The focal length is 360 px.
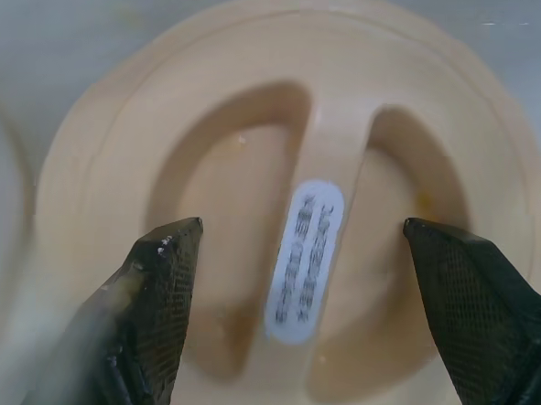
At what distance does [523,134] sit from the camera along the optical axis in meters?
0.099

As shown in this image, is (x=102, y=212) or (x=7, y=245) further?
(x=7, y=245)

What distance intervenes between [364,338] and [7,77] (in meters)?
0.144

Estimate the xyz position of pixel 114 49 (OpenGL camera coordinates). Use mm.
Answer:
(-52, 51, -118)

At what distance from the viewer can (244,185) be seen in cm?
10.4

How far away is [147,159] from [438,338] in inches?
3.32

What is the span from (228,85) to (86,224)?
0.051 meters

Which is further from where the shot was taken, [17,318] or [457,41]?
[17,318]

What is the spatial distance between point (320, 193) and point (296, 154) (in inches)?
0.71

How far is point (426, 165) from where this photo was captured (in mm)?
100

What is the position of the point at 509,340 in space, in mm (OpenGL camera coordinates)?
(41, -24, -61)

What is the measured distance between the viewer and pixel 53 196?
9.5cm

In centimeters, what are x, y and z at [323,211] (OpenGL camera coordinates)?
(1.3, -0.2, -8.6)

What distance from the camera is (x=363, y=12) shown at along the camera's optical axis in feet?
0.311

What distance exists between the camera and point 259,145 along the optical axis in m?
0.103

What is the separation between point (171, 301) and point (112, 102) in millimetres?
55

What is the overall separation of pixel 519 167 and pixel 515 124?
0.012m

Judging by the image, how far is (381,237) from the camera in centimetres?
10.5

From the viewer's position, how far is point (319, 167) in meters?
0.089

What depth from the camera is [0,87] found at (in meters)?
0.123
